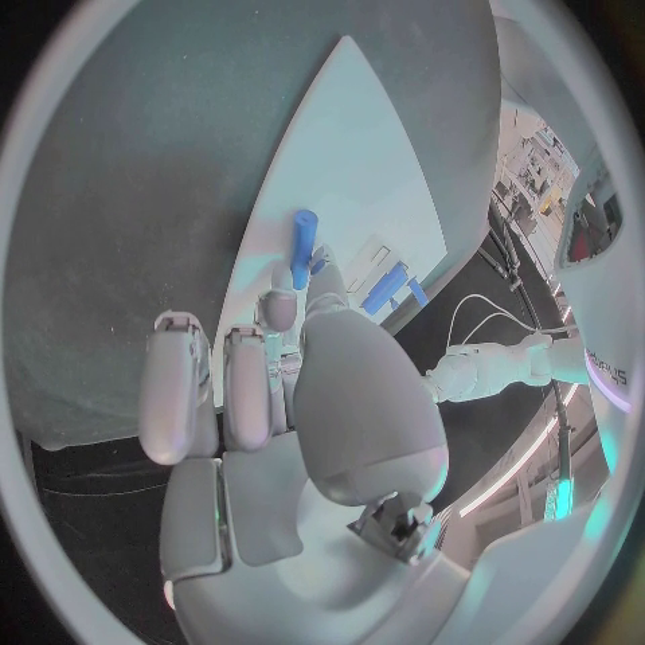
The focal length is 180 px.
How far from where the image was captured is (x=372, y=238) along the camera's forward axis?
0.16 m

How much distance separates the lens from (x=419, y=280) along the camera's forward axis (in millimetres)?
342

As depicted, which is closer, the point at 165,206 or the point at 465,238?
the point at 165,206

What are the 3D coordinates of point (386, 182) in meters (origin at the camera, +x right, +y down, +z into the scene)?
(0.054, -0.086, 0.117)

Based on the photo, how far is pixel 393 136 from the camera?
8.9 cm

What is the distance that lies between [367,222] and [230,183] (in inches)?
4.33

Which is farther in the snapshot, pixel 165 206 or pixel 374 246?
pixel 374 246

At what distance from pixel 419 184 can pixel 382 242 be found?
0.06 metres

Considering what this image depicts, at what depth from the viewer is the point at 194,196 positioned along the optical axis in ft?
0.23

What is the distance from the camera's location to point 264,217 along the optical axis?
9.5 centimetres

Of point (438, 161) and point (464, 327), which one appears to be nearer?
point (438, 161)

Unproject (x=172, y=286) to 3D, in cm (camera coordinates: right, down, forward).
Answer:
(-9.3, -1.8, 9.5)

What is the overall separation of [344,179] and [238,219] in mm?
69

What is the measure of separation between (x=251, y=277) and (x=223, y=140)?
7.6 cm

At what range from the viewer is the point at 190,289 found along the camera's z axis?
0.11m

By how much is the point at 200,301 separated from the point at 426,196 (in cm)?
22.6

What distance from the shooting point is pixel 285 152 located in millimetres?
74

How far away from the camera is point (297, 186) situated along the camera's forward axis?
0.09m

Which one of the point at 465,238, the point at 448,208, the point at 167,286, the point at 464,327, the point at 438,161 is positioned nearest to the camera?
the point at 167,286

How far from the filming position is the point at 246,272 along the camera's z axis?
0.386ft

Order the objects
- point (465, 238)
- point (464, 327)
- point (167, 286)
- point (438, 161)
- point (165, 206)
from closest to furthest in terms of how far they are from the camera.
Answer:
point (165, 206)
point (167, 286)
point (438, 161)
point (465, 238)
point (464, 327)

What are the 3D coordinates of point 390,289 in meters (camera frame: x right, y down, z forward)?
(0.087, -0.030, 0.199)

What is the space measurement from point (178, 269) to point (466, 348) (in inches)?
20.98
